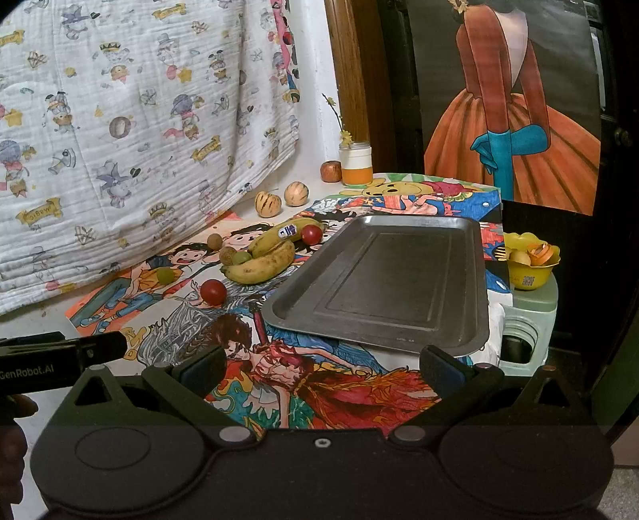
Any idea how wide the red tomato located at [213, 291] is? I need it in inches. 1.3 in
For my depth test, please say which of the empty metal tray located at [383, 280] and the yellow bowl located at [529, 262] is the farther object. the yellow bowl
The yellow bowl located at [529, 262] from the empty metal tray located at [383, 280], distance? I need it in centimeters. 56.0 cm
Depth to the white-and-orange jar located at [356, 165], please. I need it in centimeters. 69.0 cm
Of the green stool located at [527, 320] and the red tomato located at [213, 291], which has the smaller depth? the red tomato
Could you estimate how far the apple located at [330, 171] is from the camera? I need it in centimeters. 76.0 cm
